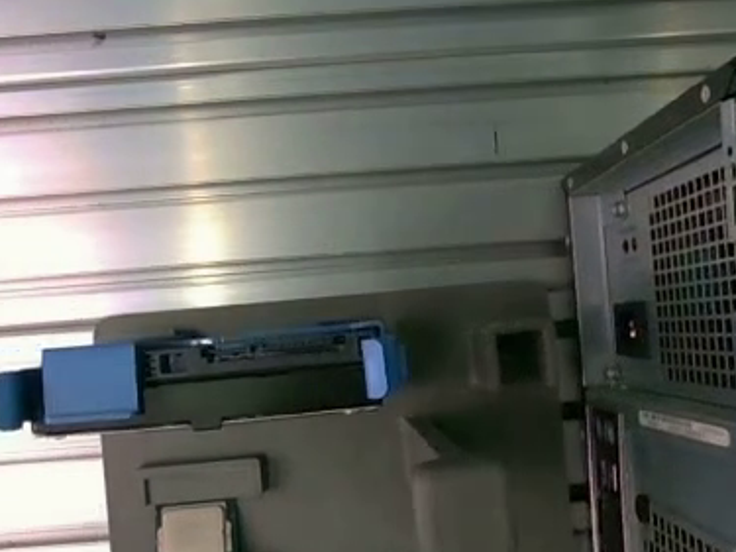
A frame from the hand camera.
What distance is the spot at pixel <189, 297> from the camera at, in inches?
about 14.9 in
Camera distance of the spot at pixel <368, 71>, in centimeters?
about 38.9 cm
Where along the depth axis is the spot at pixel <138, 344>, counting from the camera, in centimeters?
about 22.0 cm
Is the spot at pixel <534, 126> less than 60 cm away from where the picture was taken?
yes
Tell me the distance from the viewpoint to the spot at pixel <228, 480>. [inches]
about 14.0 in
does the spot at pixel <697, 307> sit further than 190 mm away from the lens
yes
